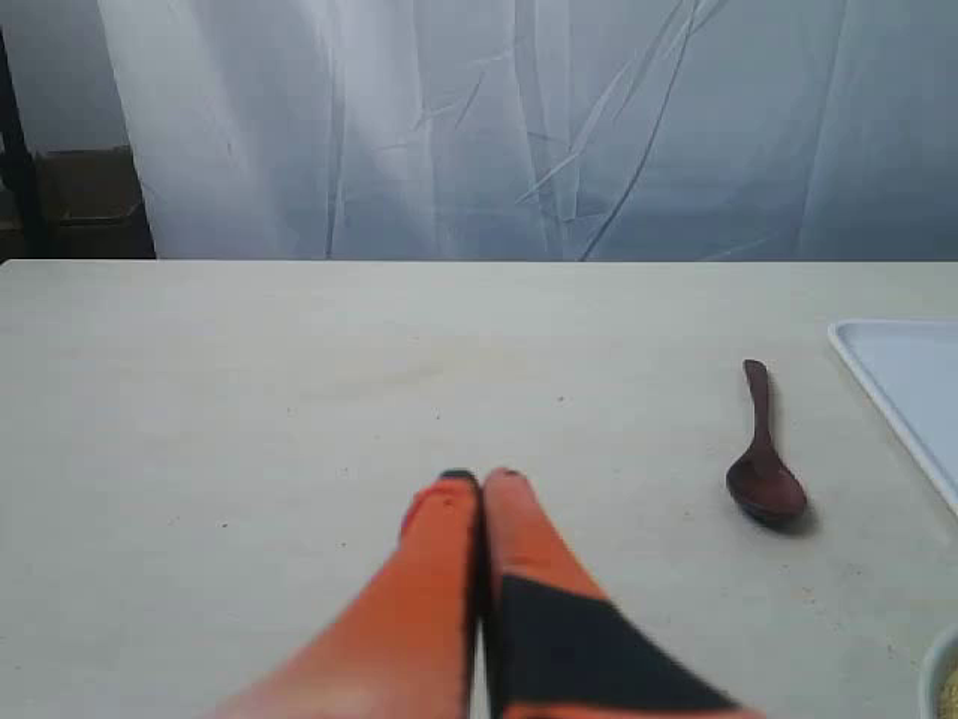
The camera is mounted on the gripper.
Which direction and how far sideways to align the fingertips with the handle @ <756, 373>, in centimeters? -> Right by 19.3 centimeters.
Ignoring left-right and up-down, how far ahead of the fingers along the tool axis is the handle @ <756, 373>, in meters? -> 0.370 meters.
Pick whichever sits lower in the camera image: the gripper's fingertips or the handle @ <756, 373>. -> The gripper's fingertips.
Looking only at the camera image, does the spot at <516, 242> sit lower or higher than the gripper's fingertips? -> Higher.
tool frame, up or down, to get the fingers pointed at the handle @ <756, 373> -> Down.
